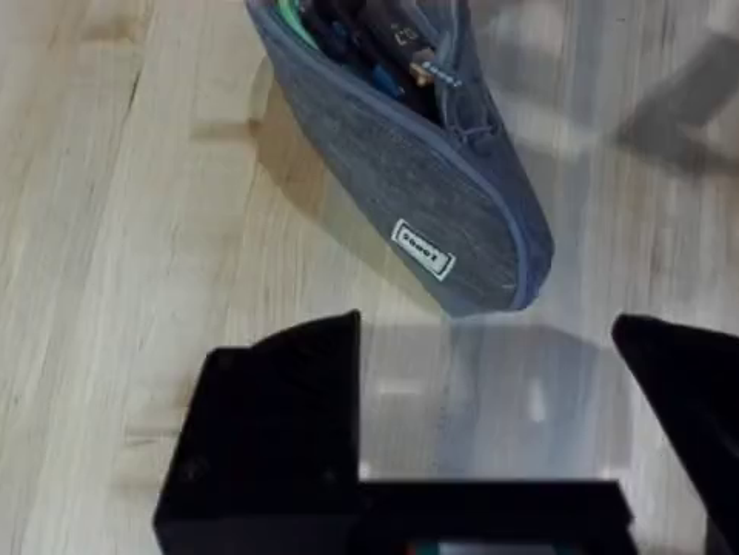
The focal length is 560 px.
1. What's the depth of the unzipped bag at pixel x=404, y=147 in this frame? Roughly is fine. Don't use digits.
Twenty-seven centimetres.
2. Compute the depth of the surface at x=316, y=131 in camera coordinates. Roughly is fine. Don't use digits.
Thirty-one centimetres.
3. How far off is the surface at x=39, y=309 from whoever took this picture? Roughly is fine. Don't use digits.
Thirty-five centimetres.
